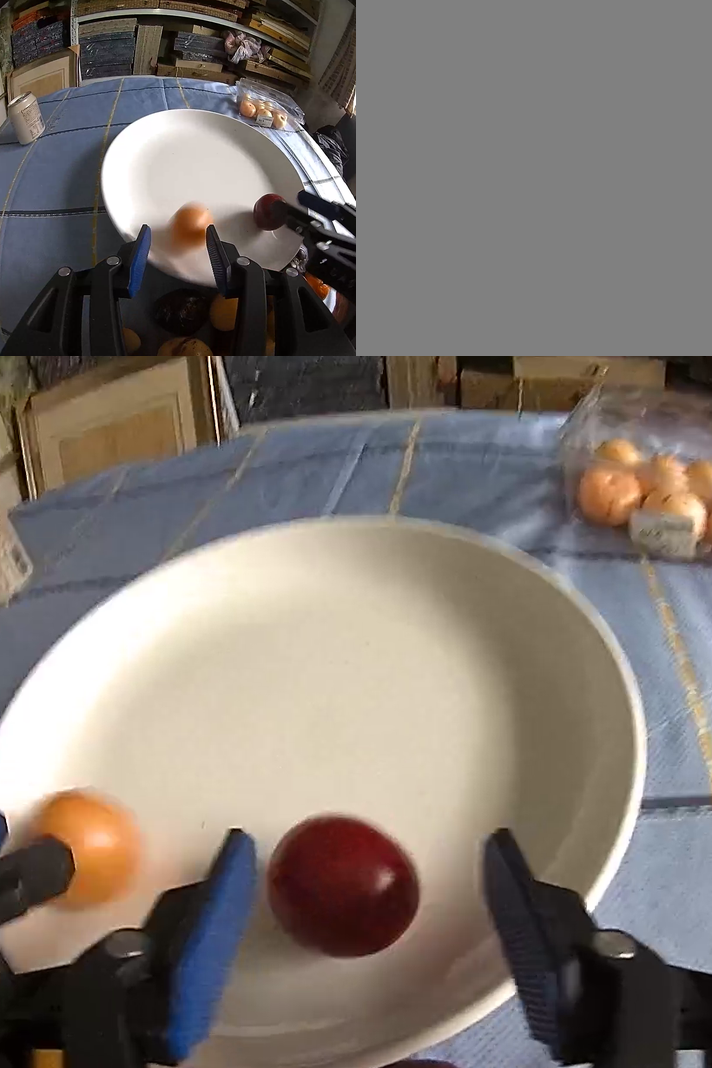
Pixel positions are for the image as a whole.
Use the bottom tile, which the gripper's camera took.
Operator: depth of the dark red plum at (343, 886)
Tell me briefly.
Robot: I'd estimate 12.6 cm.
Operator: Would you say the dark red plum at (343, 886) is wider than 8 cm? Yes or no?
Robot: no
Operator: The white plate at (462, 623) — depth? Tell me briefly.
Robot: The depth is 23.6 cm.
